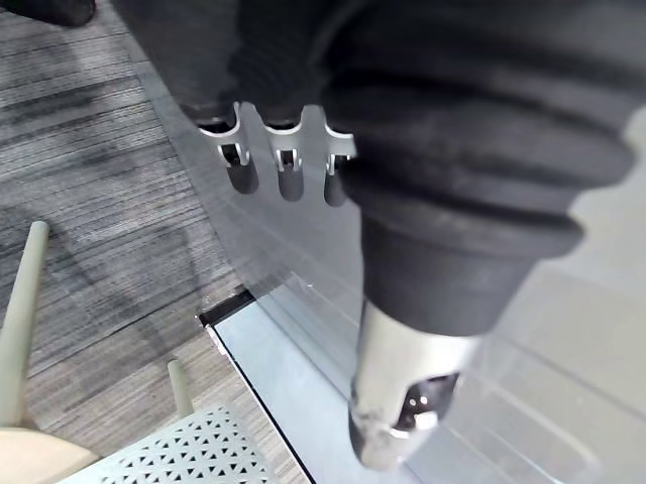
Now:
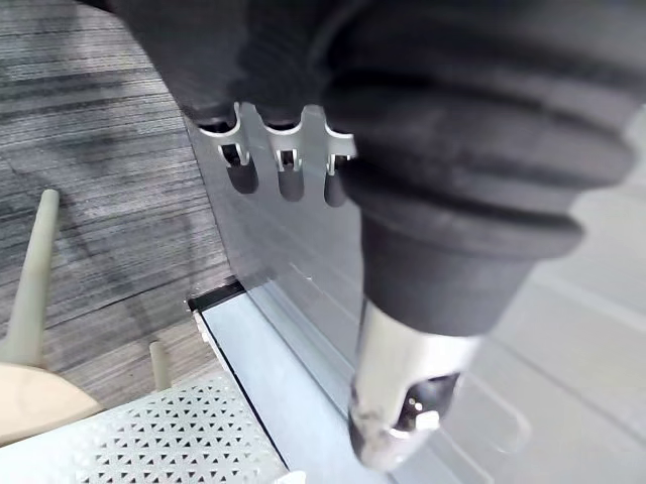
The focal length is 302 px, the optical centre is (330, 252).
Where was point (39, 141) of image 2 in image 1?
[18, 172]
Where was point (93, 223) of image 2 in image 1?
[88, 250]
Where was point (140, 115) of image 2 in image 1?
[117, 130]
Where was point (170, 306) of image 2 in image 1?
[181, 323]
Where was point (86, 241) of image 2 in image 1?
[84, 269]
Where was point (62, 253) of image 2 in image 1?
[61, 285]
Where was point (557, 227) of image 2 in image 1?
on the gripper
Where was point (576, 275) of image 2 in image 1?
out of view
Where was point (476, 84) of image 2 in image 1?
on the gripper
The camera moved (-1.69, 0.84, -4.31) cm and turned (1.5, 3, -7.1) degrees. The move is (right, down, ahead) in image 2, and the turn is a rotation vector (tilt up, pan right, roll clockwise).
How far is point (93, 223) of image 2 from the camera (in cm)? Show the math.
Match in image 1: (88, 250)
Lens distortion: small
Without the rotation = (88, 250) rotated by (-1.5, -3, 7.1) degrees = (63, 226)
Parallax in x = 63 − 93 = -30 px
Pixels from centre = 63 − 330 = -267 px
Depth = (focal length × move right − pixels from centre × move ahead) ÷ parallax = (302 × (-1.69) − (-267) × (-4.31)) ÷ (-30) = (-510.38 − 1150.77) ÷ (-30) = -1661.15 ÷ (-30) = 55.4 cm
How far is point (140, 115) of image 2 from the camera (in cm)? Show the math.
Match in image 1: (117, 130)
Lens distortion: small
Without the rotation = (117, 130) rotated by (-1.5, -3, 7.1) degrees = (112, 108)
Parallax in x = 112 − 140 = -28 px
Pixels from centre = 112 − 330 = -218 px
Depth = (focal length × move right − pixels from centre × move ahead) ÷ parallax = (302 × (-1.69) − (-218) × (-4.31)) ÷ (-28) = (-510.38 − 939.58) ÷ (-28) = -1449.96 ÷ (-28) = 51.8 cm
